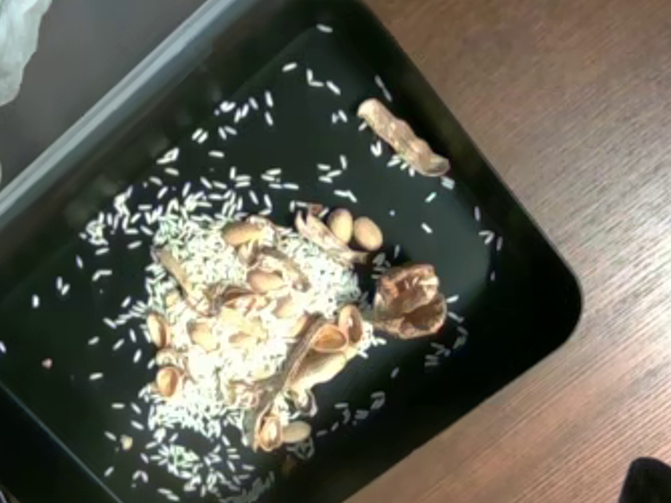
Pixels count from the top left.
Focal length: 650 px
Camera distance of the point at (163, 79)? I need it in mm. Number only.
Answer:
229
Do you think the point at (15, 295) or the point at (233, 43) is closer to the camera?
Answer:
point at (233, 43)
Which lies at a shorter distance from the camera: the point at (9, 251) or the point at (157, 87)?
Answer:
point at (157, 87)
